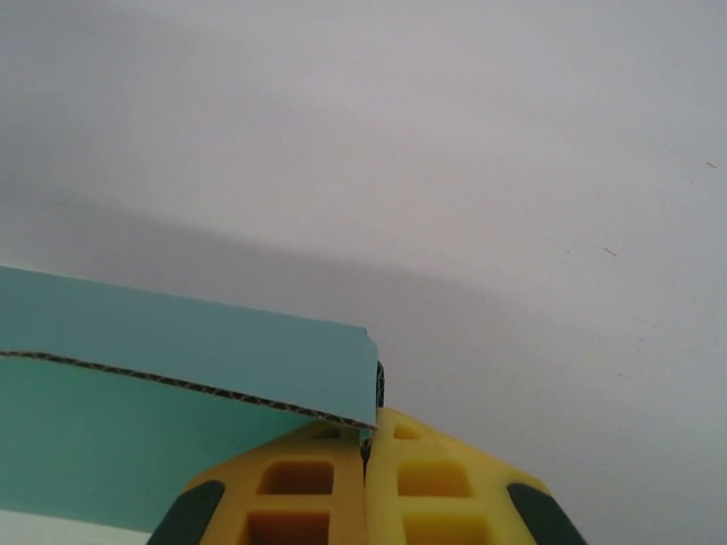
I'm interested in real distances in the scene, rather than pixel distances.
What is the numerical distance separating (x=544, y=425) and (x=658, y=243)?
129mm

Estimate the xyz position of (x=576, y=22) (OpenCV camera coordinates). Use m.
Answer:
(0.159, -0.189, 0.332)

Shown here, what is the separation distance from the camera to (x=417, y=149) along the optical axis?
0.265 m

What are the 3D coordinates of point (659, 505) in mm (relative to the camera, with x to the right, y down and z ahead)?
(126, 100, 188)

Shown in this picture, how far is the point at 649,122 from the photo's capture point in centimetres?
29.0

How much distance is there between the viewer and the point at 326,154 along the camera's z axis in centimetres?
25.8

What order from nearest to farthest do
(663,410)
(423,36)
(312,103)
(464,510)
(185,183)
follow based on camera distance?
1. (464,510)
2. (663,410)
3. (185,183)
4. (312,103)
5. (423,36)

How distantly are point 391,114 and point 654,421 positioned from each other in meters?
0.218

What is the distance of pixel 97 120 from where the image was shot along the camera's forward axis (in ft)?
0.845

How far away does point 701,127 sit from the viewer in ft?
0.957

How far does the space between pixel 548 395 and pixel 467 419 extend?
1.61 inches

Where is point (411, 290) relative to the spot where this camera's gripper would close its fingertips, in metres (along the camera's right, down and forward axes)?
(0.022, -0.026, 0.131)

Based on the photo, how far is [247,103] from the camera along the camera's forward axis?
10.68 inches

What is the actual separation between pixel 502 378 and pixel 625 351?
2.61 inches

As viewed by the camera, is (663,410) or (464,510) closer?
(464,510)

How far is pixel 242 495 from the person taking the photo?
6.2 cm

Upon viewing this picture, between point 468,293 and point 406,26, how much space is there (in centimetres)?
20.8

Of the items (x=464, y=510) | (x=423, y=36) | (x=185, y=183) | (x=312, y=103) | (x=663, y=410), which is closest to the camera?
(x=464, y=510)

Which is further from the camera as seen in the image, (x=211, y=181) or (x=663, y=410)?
(x=211, y=181)

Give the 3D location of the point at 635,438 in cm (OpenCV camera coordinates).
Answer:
(12.3, 7.6, 20.0)

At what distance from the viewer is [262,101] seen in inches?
10.75

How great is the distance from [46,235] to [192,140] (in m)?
0.091

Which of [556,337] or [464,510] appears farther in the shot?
[556,337]

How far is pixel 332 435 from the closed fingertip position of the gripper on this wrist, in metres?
0.015

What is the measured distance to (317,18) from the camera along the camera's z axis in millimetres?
311

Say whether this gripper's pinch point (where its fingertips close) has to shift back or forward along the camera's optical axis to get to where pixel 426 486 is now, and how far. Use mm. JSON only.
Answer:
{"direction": "back", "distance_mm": 20}

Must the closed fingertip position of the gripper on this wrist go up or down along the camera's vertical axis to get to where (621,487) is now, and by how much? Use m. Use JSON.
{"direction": "down", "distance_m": 0.058}
